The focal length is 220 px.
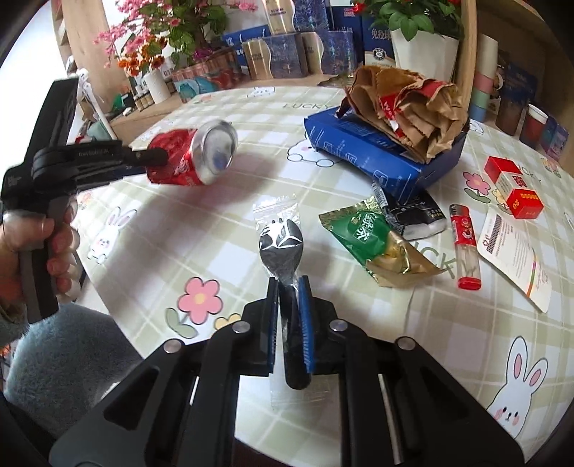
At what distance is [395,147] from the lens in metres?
0.163

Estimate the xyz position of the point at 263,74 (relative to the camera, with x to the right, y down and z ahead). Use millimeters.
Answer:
(-86, -563, 651)

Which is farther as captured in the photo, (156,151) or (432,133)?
(156,151)

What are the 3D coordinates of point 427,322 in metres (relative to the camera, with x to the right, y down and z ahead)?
(0.097, 0.064, 0.120)

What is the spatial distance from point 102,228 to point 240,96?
424 millimetres

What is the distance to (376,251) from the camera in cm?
14.7

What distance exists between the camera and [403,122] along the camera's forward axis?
0.116 m

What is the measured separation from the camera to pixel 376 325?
0.421 ft

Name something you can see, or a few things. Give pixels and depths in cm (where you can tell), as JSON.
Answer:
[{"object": "clear wrapper", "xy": [282, 244]}, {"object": "red lighter", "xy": [465, 248], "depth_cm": 13.8}, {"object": "printed card", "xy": [517, 252]}, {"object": "black packet", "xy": [416, 212], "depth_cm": 16.0}, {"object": "blue carton", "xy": [373, 151], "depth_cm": 16.5}, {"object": "green snack wrapper", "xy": [377, 241], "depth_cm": 14.8}]

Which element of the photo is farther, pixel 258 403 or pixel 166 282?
pixel 166 282

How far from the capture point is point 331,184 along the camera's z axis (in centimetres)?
21.5

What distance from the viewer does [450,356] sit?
0.101m

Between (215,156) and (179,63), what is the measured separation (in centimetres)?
103.2

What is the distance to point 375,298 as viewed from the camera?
0.140m

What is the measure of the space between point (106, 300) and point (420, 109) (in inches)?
12.74

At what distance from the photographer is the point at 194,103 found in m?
0.528

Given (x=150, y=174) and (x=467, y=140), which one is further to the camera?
(x=467, y=140)

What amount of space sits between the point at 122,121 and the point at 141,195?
4.211ft
